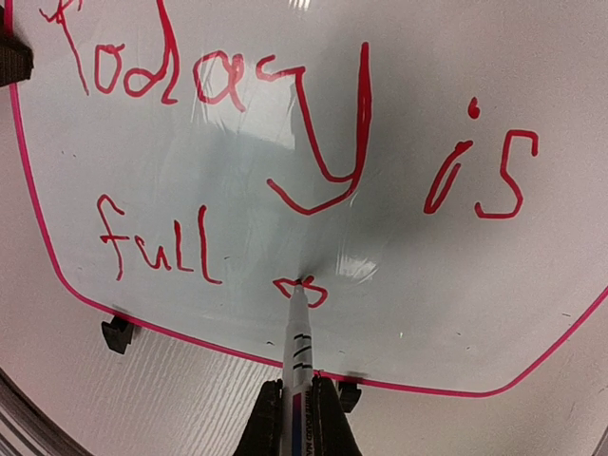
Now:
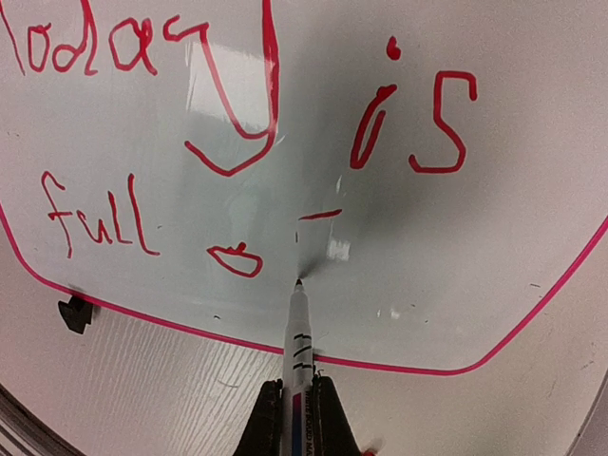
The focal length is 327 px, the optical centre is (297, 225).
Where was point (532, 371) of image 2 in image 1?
[553, 394]
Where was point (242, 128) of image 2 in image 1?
[328, 171]
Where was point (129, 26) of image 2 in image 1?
[218, 59]
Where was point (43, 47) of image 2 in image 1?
[113, 69]
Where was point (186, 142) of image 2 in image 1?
[269, 179]
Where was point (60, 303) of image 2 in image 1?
[103, 323]
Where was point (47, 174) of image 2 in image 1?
[104, 197]
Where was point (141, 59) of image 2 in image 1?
[228, 94]
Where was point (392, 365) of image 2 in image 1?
[430, 388]
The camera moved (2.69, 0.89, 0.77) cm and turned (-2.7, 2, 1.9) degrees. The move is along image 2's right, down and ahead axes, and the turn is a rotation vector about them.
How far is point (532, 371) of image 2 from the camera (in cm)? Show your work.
Match in image 1: (553, 394)
Lens distortion: too large to triangulate
Depth by eye ≈ 22.6 cm
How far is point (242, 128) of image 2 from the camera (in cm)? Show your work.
Match in image 1: (328, 171)
Lens distortion: small
Without the rotation = (328, 171) rotated by (2.7, -2, -1.9) degrees = (315, 154)
Disparity in x = 315 - 242 = 73 px
Pixels from centre = 315 - 297 = 18 px
Depth = (focal length * move right - pixels from centre * move ahead) / disparity = (327 * 2.69 - 18 * 0.77) / 73 = (879.63 - 13.86) / 73 = 865.77 / 73 = 11.9 cm
